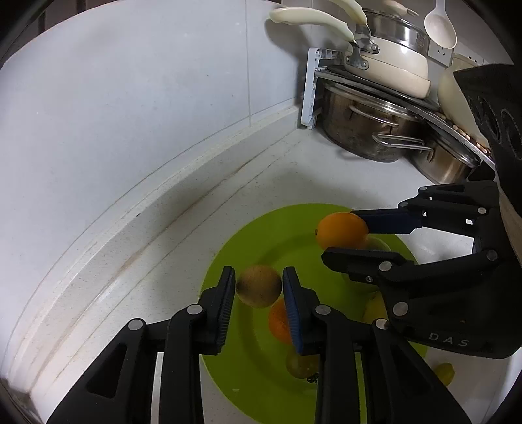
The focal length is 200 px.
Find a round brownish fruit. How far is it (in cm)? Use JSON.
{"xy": [259, 285], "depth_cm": 11.1}
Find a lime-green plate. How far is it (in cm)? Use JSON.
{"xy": [261, 388], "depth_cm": 11.1}
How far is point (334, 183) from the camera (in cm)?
26.7
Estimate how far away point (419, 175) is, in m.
0.293
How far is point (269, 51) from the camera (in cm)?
21.2
